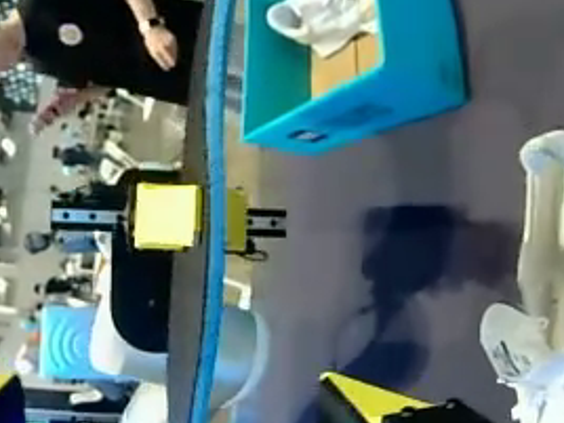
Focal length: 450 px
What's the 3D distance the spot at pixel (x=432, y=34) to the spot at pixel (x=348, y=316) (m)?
0.41 metres.
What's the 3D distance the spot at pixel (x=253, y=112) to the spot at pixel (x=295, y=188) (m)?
0.18 metres.
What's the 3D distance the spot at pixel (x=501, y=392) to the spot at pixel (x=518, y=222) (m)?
0.17 metres.
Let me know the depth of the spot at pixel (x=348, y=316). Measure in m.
0.66 metres.
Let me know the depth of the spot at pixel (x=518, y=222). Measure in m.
0.42 metres.
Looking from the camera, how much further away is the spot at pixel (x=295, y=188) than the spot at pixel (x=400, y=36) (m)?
0.41 metres.
